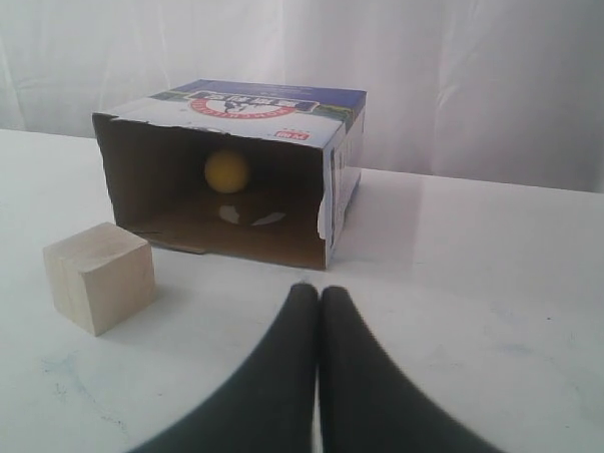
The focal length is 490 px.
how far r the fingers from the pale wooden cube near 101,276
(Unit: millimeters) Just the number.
327
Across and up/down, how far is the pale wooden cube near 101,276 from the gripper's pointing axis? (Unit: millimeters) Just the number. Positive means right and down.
(-170, 129)
